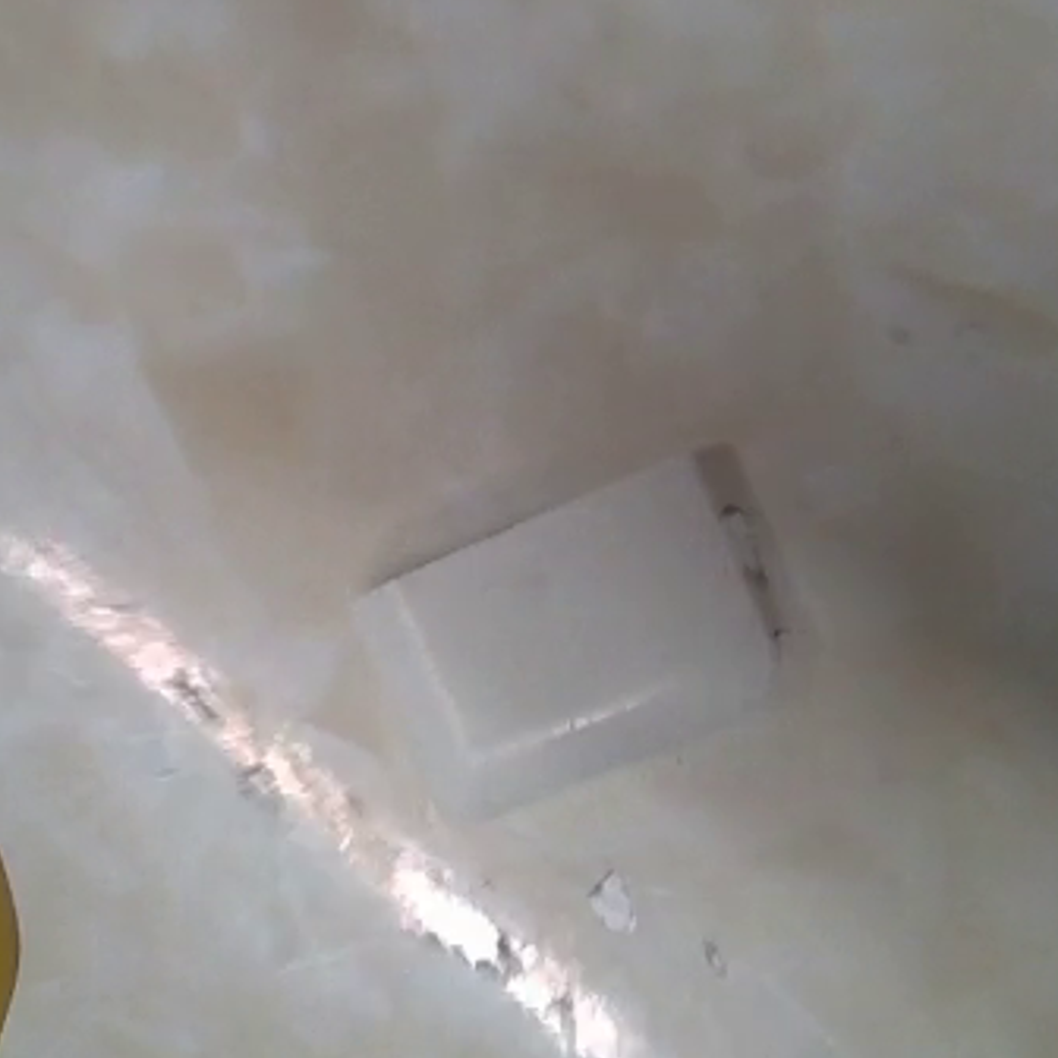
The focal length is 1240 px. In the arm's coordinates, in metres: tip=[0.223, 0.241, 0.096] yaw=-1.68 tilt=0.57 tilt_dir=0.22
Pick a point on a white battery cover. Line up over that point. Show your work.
White battery cover: at (568, 631)
Spot straight below the gripper: (676, 729)
Error right in the picture: about -0.016 m
Error up in the picture: about 0.013 m
Picture right, in the arm's axes = (cos(yaw), sin(yaw)) = (cos(-1.68), sin(-1.68)) = (-0.109, -0.994)
Picture up, in the arm's axes = (-sin(yaw), cos(yaw)) = (0.994, -0.109)
Move = error right * picture right + error up * picture up = -0.016 * (-0.109, -0.994) + 0.013 * (0.994, -0.109) = (0.015, 0.014) m
Target = tip + move = (0.223, 0.241) + (0.015, 0.014) = (0.238, 0.255) m
Distance to move = sqrt(0.015^2 + 0.014^2) = 0.021 m
Lined up to begin with (within 0.02 m)? 0.021 >= 0.02, so no
